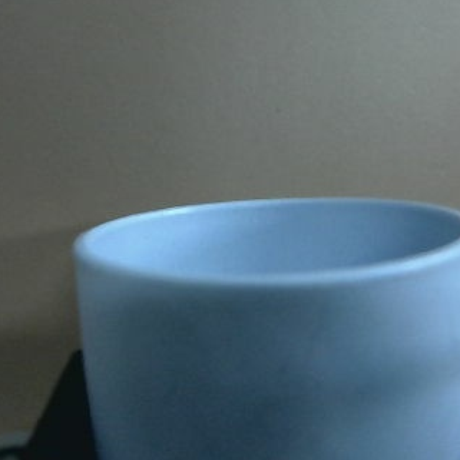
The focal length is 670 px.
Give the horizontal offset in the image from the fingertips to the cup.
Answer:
0.2 inches left.
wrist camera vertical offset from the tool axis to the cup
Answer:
1.3 inches up.
